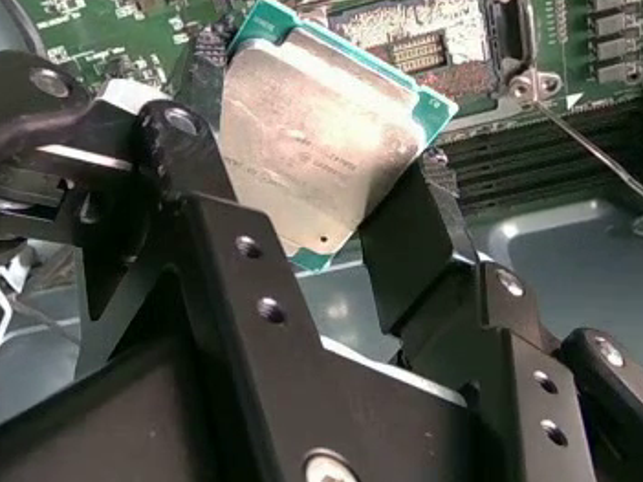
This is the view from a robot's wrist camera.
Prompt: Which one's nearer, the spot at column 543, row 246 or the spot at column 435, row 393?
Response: the spot at column 435, row 393

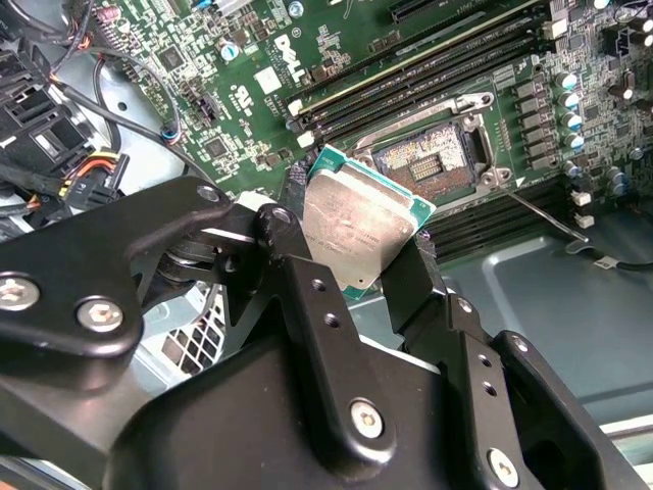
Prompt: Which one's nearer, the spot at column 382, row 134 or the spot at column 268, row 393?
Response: the spot at column 268, row 393

